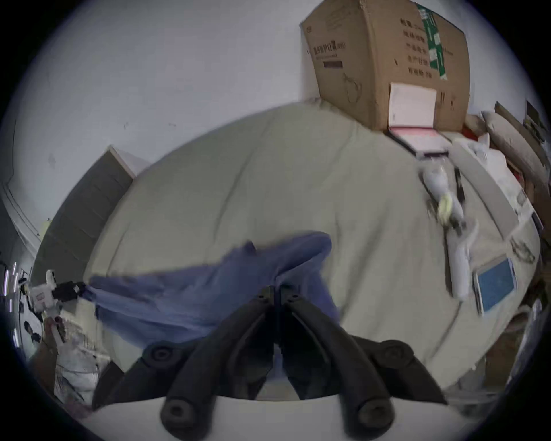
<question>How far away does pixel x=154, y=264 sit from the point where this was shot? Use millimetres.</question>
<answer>Its depth is about 297 millimetres.</answer>
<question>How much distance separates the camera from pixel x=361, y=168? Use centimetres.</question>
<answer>30.0 centimetres from the camera.</answer>
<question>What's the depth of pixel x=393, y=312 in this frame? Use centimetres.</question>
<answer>14.3 centimetres.</answer>
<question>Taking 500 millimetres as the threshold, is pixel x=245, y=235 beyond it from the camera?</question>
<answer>no</answer>
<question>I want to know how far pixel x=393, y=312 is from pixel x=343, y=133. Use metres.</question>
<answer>About 0.452 metres apart.</answer>
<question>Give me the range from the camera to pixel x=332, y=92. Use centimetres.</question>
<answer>Maybe 56.5 centimetres.</answer>
